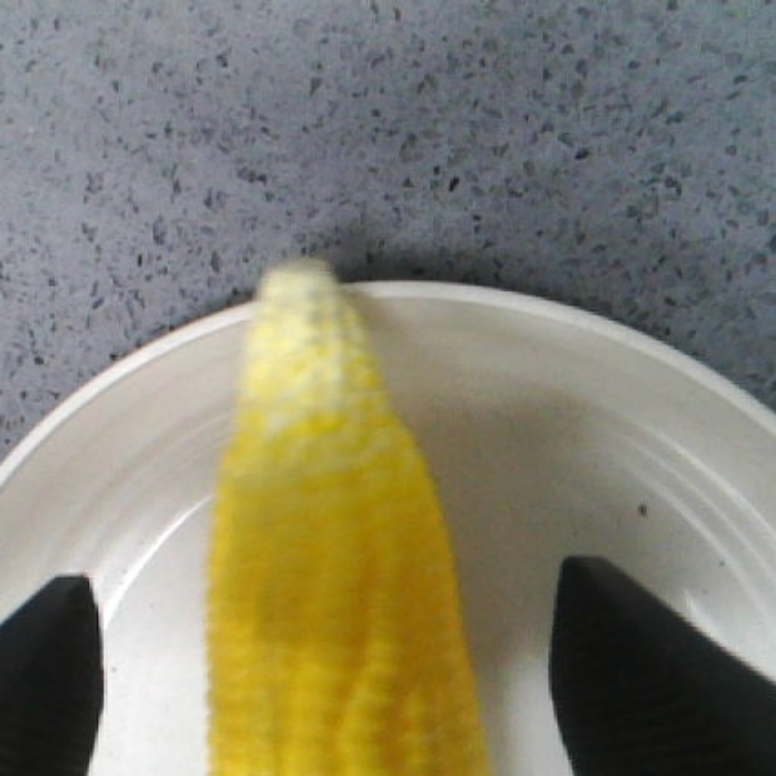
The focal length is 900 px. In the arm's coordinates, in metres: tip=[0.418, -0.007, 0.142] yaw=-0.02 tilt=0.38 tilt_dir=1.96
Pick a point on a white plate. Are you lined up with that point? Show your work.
White plate: pixel (571, 432)
Spot straight below the gripper: (344, 595)
Error right in the picture: about 0.038 m
Error up in the picture: about 0.023 m
Picture right, in the arm's axes = (cos(yaw), sin(yaw)) = (cos(-0.02), sin(-0.02)) = (1.000, -0.020)
Picture up, in the arm's axes = (-sin(yaw), cos(yaw)) = (0.020, 1.000)
Move = error right * picture right + error up * picture up = 0.038 * (1.000, -0.020) + 0.023 * (0.020, 1.000) = (0.038, 0.022) m
Goal = tip + move = (0.418, -0.007) + (0.038, 0.022) = (0.456, 0.015) m
Length of the move = sqrt(0.038^2 + 0.022^2) = 0.044 m
Lined up (within 0.02 m)? 0.044 >= 0.02, so no
